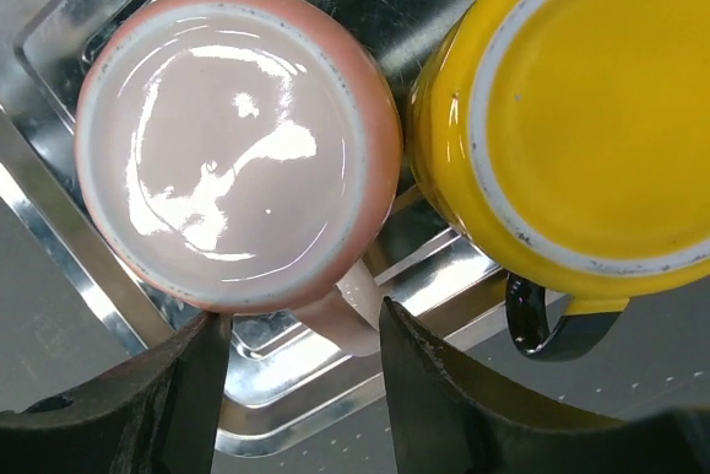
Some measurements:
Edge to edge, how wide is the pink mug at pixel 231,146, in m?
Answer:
0.076 m wide.
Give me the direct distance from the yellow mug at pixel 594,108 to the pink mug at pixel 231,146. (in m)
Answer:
They're about 0.079 m apart.
